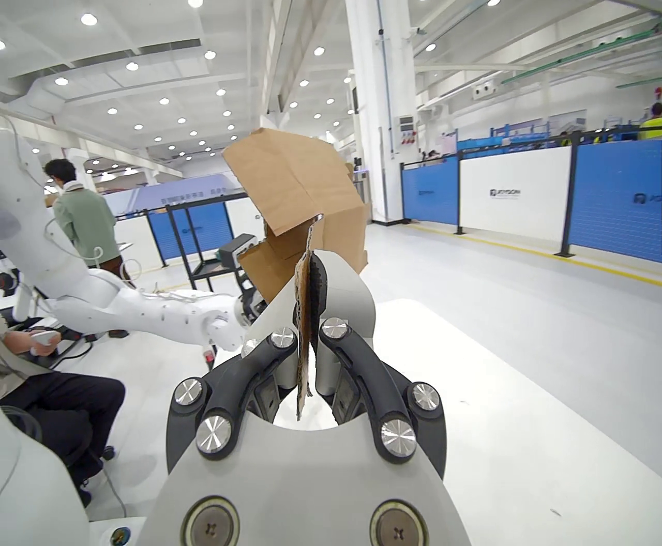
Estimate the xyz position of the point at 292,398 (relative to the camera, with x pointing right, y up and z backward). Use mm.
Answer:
(-59, -249, -472)

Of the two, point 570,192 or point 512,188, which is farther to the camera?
point 512,188

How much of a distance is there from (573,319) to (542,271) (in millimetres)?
781

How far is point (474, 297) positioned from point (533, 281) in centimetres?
56.4

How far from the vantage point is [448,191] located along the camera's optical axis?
3.235 meters

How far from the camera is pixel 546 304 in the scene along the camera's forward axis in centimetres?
161.6

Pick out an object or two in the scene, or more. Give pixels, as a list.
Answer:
- carton [302, 217]

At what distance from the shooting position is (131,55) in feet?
11.446

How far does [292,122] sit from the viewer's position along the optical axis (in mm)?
5791

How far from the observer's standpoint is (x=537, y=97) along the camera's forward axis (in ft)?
11.952

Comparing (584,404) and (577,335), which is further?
(577,335)

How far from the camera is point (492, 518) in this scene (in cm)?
25.1

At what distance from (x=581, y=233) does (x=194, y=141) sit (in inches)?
281.28

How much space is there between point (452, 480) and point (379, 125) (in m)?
4.093

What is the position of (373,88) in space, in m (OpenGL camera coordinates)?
(0.703, 2.517, -3.379)

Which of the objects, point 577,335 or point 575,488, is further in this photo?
point 577,335

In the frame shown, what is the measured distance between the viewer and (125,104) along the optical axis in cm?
446.2

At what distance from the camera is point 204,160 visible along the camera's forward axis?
5.459 m
